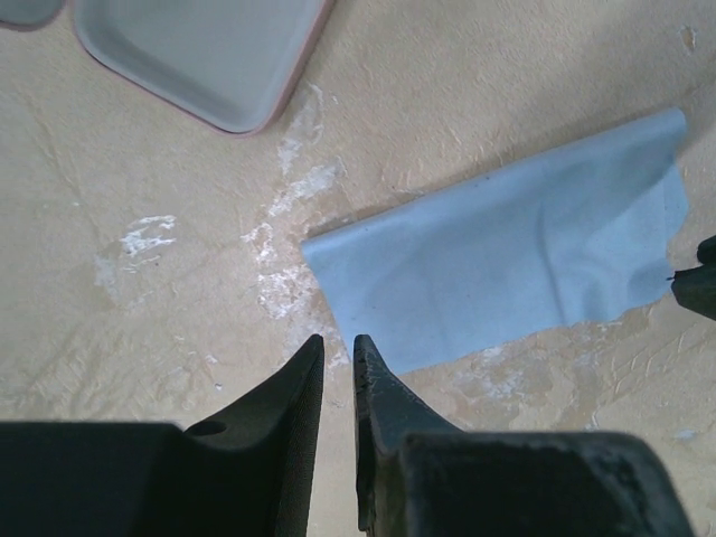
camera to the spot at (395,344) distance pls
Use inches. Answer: 7.3
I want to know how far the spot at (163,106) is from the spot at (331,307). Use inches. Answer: 3.8
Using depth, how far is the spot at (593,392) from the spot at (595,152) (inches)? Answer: 4.2
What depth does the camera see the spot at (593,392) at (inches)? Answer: 7.6
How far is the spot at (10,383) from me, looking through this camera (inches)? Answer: 7.7
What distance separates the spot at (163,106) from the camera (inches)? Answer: 6.1
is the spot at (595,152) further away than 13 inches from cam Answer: no
